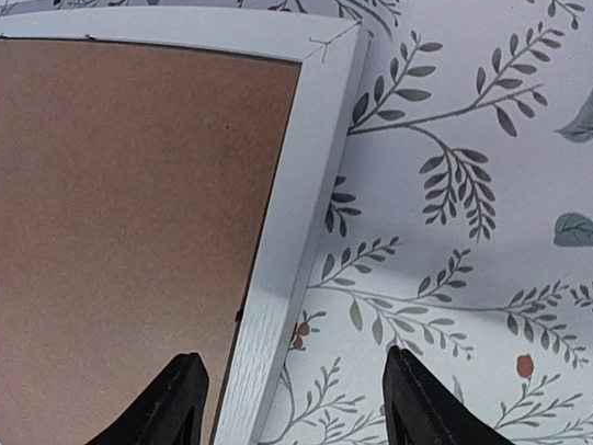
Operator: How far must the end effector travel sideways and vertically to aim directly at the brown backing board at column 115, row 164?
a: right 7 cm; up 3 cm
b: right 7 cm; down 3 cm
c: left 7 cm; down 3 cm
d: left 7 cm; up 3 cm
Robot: d
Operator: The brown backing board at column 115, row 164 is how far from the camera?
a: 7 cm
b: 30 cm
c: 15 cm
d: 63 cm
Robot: c
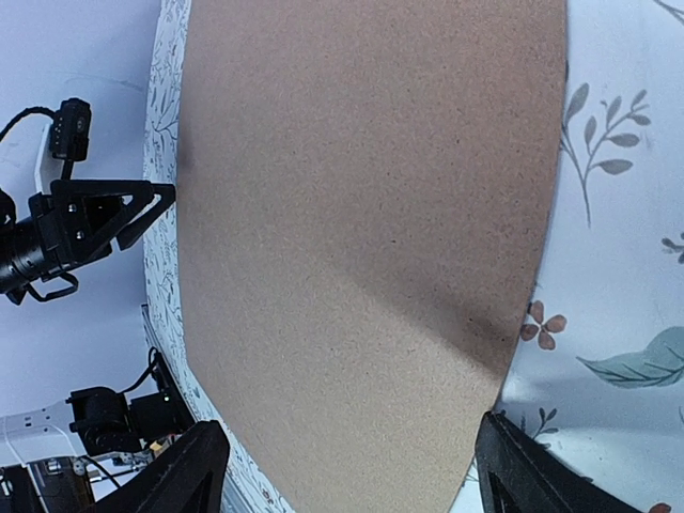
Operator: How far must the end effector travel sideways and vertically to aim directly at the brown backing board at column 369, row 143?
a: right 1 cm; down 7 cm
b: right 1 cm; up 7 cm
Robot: b
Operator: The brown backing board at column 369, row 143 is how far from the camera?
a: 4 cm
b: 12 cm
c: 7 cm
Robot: b
